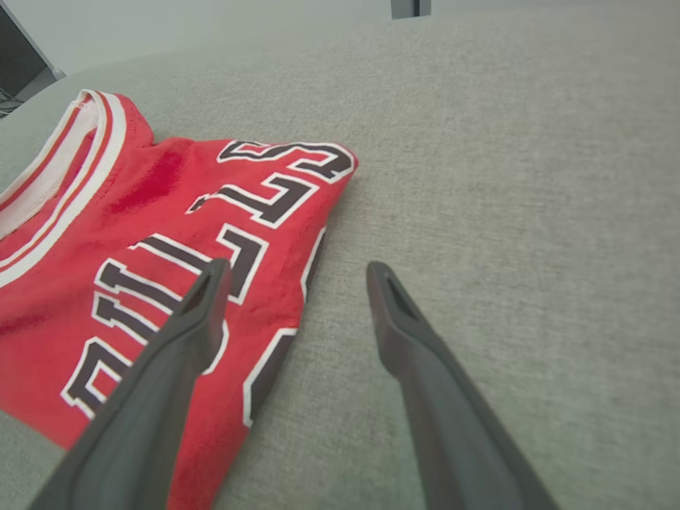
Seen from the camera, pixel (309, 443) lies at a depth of 11.9 cm.
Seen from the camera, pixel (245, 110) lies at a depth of 24.8 cm.
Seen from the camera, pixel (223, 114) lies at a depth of 25.1 cm.
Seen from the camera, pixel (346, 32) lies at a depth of 30.6 cm.
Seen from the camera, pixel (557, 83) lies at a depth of 20.0 cm.
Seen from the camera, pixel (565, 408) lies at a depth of 11.1 cm.
